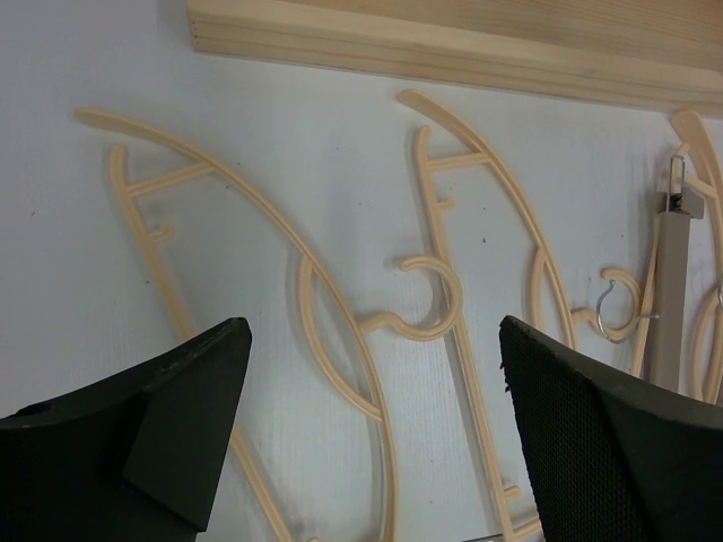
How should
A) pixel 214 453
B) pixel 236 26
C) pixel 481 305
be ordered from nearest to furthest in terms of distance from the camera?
pixel 214 453, pixel 236 26, pixel 481 305

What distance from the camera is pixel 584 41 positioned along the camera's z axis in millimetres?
409

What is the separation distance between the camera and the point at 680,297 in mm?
394

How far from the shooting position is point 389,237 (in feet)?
1.148

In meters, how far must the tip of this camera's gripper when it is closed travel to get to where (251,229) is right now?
0.200

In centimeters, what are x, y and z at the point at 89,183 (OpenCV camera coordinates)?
(-18.9, -6.0, 29.8)

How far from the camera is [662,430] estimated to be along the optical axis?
63mm

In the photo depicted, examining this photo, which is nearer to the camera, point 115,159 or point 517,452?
point 115,159

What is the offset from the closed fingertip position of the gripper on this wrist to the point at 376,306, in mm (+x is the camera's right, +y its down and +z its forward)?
(7, 8, 194)

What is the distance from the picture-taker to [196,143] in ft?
1.042

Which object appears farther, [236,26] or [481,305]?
[481,305]

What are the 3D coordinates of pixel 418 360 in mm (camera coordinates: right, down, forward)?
(41, 70, 349)

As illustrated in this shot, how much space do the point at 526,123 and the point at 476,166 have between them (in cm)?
6.7

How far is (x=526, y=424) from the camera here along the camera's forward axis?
0.122 m

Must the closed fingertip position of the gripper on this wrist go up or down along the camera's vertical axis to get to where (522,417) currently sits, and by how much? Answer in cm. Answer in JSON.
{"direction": "down", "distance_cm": 2.3}

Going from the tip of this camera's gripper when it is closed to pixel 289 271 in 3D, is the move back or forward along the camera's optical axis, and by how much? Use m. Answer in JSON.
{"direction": "forward", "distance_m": 0.179}

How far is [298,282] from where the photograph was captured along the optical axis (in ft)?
1.074

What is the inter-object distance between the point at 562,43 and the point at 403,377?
1.097 feet

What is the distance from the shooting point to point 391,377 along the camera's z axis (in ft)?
1.125

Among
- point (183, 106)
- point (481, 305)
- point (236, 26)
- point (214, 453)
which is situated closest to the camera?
point (214, 453)

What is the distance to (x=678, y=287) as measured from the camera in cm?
39.3

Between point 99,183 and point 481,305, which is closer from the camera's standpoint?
point 99,183

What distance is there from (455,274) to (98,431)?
0.311 metres

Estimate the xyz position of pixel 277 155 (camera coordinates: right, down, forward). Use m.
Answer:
(-0.068, -0.088, 0.332)

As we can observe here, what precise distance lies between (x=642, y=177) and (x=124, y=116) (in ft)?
1.472

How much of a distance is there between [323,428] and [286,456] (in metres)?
0.033

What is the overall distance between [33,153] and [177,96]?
0.332ft
